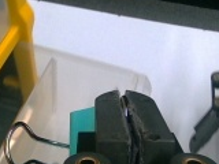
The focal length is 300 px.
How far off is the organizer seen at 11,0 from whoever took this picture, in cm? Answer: about 20.3 cm
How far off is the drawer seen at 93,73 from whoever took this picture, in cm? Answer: about 23.3 cm
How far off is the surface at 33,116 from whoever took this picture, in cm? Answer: about 22.3 cm
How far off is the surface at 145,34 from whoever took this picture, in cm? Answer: about 40.8 cm
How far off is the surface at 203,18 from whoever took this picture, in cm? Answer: about 127.7 cm
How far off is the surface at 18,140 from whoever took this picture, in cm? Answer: about 20.0 cm
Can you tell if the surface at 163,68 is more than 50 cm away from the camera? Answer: no
